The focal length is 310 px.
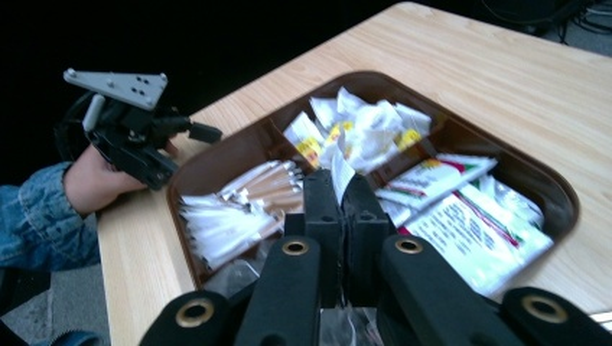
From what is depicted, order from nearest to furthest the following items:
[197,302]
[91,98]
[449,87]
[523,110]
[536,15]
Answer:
[197,302]
[91,98]
[523,110]
[449,87]
[536,15]

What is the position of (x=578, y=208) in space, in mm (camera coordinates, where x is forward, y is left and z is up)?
(196, -171, -22)

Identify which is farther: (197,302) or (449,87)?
(449,87)

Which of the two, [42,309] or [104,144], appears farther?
[42,309]

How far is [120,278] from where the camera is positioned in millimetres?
321

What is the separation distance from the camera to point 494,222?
0.702ft

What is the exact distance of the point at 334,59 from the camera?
0.496 m

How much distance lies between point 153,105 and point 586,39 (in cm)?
180.1

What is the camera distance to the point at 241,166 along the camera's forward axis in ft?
1.146

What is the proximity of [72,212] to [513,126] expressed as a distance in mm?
489

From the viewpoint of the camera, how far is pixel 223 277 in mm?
231

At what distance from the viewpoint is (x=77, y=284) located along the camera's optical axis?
1.219 m

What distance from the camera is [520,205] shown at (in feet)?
0.768

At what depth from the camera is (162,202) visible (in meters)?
0.379

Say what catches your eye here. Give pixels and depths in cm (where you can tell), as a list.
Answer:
- tray [238,153]: 33.9 cm
- white paper packet [342,172]

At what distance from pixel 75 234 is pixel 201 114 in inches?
9.02

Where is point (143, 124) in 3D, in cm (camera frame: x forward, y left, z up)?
(32.1, 16.6, 4.9)

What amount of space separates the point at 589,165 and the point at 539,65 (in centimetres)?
16.1
